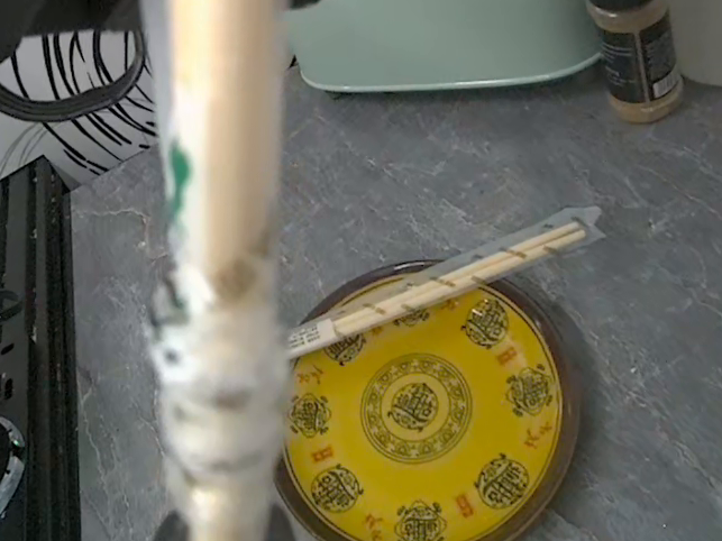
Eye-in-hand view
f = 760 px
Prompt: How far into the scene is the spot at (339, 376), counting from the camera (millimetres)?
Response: About 424 millimetres.

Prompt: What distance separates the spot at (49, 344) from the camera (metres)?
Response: About 0.513 metres.

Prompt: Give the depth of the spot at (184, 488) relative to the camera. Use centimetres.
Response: About 6.7 centimetres.

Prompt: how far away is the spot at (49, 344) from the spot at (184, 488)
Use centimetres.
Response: About 49.1 centimetres.

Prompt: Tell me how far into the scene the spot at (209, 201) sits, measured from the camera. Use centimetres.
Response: About 5.1 centimetres.

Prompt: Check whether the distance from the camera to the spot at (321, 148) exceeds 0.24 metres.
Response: Yes.

